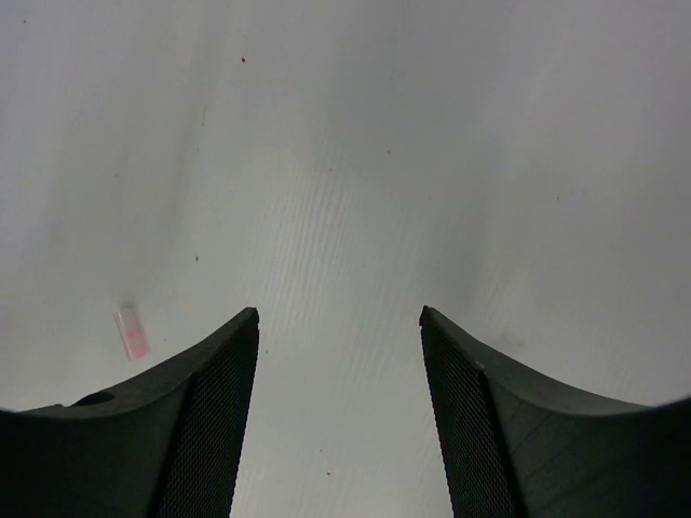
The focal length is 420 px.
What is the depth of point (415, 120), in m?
0.252
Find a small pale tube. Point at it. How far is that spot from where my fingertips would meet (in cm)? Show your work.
Where the fingertips would meet: at (338, 319), depth ~ 14.9 cm
Small pale tube: at (133, 335), depth ~ 32.1 cm
Ahead = object depth - fingertip depth = 32.1 - 14.9 = 17.2 cm
Right of the fingertips ~ -15.9 cm
Down from the fingertips ~ 3.7 cm
Total distance = sqrt(ahead**2 + right**2 + down**2) = sqrt(17.2**2 + (-15.9)**2 + 3.7**2) = 23.7 cm
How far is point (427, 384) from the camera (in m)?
0.272
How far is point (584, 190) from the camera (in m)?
0.236
